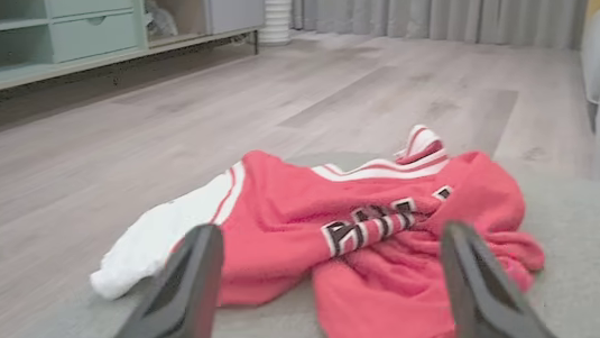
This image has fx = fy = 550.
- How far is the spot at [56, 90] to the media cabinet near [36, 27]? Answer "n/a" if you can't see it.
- 1.5 ft
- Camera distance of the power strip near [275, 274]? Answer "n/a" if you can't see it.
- n/a
